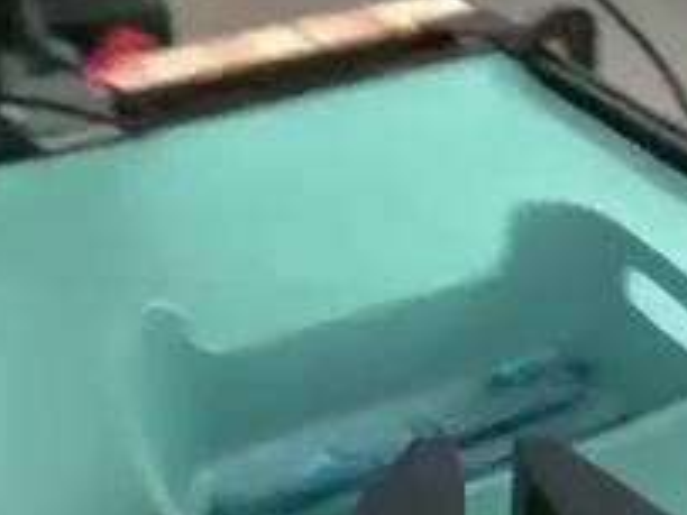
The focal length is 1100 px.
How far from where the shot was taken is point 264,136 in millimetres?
657

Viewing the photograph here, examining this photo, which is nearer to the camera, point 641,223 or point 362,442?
point 362,442

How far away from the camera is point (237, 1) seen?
128.85 inches

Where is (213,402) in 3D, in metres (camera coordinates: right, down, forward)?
(-0.048, 0.054, 0.410)

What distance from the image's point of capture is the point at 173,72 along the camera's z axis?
72.6cm

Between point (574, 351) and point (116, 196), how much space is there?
0.282 meters

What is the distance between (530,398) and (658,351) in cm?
5.5

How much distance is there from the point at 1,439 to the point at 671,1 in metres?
2.939

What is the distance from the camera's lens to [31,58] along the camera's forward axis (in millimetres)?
702

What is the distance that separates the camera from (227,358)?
1.335 feet

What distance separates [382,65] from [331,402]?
1.170ft

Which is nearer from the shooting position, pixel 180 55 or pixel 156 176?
pixel 156 176

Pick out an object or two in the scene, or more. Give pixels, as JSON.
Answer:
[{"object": "blue cable", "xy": [298, 486]}]

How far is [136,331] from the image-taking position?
37.7 cm

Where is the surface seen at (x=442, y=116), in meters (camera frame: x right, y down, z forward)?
(0.061, -0.085, 0.661)

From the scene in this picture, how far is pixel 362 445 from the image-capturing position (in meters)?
0.416

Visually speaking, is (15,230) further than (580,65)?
No

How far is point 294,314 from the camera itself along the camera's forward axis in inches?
19.63
